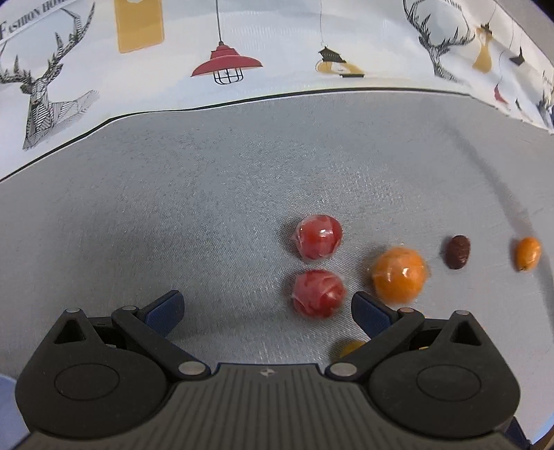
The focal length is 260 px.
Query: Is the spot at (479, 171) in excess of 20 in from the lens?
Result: No
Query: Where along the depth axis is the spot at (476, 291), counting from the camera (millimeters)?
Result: About 168 mm from the camera.
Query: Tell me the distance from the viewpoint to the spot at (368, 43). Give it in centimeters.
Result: Depth: 27.7 cm.
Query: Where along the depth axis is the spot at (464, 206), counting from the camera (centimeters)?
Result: The spot at (464, 206) sits about 20.2 cm away.
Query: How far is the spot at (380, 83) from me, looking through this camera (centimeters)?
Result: Maybe 25.9 cm.
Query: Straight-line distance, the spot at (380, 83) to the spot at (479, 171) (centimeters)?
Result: It comes to 16.1 cm.
